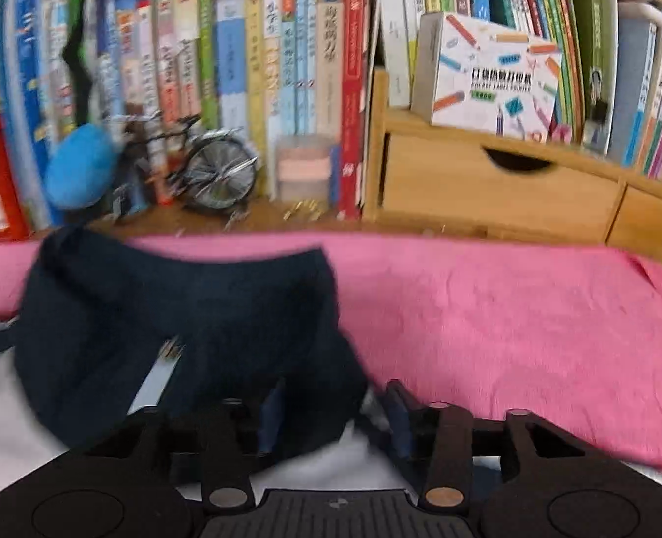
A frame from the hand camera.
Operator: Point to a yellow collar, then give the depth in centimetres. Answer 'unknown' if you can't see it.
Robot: unknown
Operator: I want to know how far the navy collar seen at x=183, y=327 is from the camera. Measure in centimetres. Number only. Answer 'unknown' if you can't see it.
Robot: 16.6
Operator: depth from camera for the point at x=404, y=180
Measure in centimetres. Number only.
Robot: 28.3
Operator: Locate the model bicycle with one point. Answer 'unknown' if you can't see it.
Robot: x=208, y=165
